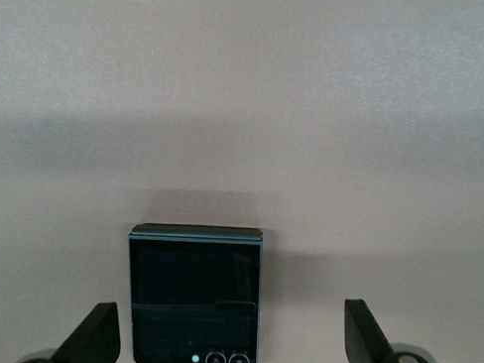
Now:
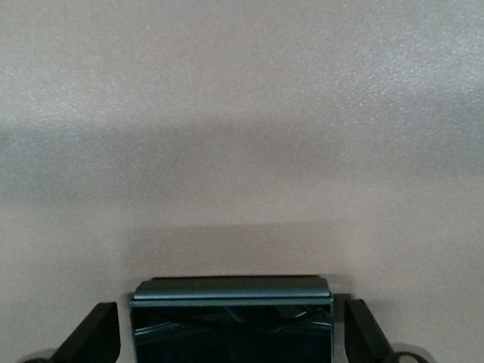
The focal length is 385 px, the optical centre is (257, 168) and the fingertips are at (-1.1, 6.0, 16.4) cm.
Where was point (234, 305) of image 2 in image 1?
[197, 242]
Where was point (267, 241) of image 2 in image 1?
[224, 203]
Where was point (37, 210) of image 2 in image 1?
[65, 172]
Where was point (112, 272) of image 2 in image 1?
[115, 218]
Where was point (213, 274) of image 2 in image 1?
[186, 223]
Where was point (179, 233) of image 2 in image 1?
[164, 194]
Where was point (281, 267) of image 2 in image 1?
[232, 221]
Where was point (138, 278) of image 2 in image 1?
[133, 222]
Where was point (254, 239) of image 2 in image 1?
[215, 201]
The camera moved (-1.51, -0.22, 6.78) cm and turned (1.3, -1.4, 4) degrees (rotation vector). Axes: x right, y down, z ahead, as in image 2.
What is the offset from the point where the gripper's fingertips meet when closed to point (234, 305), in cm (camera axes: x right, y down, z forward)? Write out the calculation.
In image 1: (197, 242)
Lens distortion: small
With the camera's turn undone = (197, 242) rotated by (-1.3, 1.4, -4) degrees = (212, 255)
Parallax in y = 255 - 305 = -50 px
Pixels from centre = 255 - 168 = 87 px
Depth = (focal length * move down - pixels from centre * move ahead) / parallax = (385 * (-0.22) - 87 * 6.78) / (-50) = (-84.7 - 589.86) / (-50) = -674.56 / (-50) = 13.5 cm
Right of the camera = (x - centre x) * depth / focal length = (234 - 257) * 13.5 / 385 = -0.8 cm
Down from the camera = (y - centre y) * depth / focal length = (305 - 168) * 13.5 / 385 = 4.8 cm
Offset = (right, down, depth) - fingertips = (-0.8, 4.8, 13.5) - (-1.1, 6.0, 16.4) = (0.3, -1.2, -2.9) cm
Is that point where the fingertips would close? maybe
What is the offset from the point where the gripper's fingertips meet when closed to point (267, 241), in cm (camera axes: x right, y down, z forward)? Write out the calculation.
In image 1: (224, 203)
Lens distortion: small
With the camera's turn undone = (224, 203) rotated by (-1.3, 1.4, -4) degrees = (236, 214)
Parallax in x = 236 - 267 = -31 px
Pixels from centre = 236 - 257 = -21 px
Depth = (focal length * move right - pixels from centre * move ahead) / parallax = (385 * (-1.51) - (-21) * 6.78) / (-31) = (-581.35 - (-142.38)) / (-31) = -438.97 / (-31) = 14.2 cm
Right of the camera = (x - centre x) * depth / focal length = (267 - 257) * 14.2 / 385 = 0.4 cm
Down from the camera = (y - centre y) * depth / focal length = (241 - 168) * 14.2 / 385 = 2.7 cm
Offset = (right, down, depth) - fingertips = (0.4, 2.7, 14.2) - (-1.1, 6.0, 16.4) = (1.5, -3.3, -2.2) cm
Is that point where the fingertips would close? no
